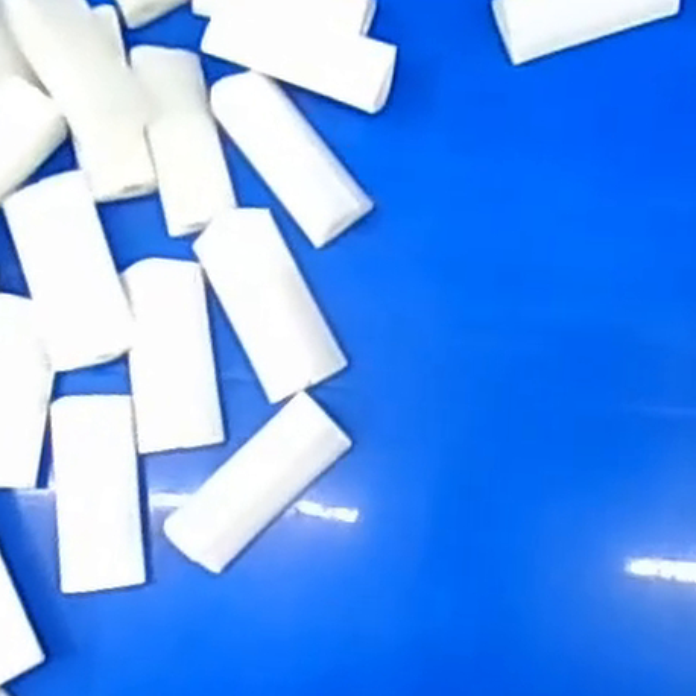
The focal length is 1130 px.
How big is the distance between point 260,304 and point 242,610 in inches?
2.92

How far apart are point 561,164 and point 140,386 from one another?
12.0 cm

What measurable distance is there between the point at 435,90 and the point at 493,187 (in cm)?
2.9

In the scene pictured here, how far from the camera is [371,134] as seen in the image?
28.6 centimetres

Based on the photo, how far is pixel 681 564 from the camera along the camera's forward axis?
0.898ft

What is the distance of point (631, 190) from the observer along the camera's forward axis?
285 millimetres

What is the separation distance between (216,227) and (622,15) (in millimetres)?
116

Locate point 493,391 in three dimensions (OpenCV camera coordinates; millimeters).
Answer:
(37, 11, 283)

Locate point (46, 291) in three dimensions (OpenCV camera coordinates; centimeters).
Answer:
(-7.2, -1.4, 27.3)

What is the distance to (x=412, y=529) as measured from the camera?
28.2 centimetres

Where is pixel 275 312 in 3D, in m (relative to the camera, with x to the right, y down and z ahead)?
(-0.018, -0.009, 0.279)

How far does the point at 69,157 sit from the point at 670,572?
180 millimetres

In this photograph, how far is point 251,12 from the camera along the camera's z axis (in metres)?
0.277

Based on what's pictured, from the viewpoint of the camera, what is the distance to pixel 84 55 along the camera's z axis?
0.274m

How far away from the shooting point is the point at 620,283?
11.14 inches

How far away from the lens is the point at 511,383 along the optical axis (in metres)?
0.283

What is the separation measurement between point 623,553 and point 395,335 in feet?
0.255

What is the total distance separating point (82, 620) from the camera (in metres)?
0.272
